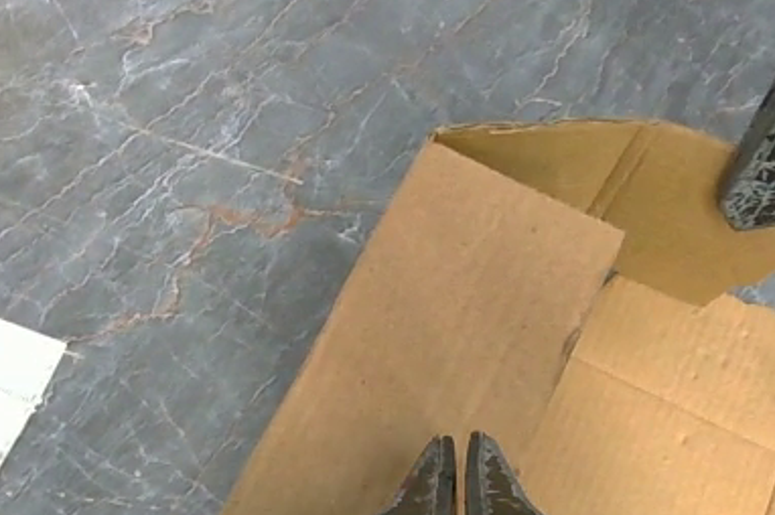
lateral move to align with the cardboard at pixel (627,390):
5 centimeters to the right
the cardboard at pixel (627,390) ahead of fingertips along the gripper's pointing direction:
8 centimeters
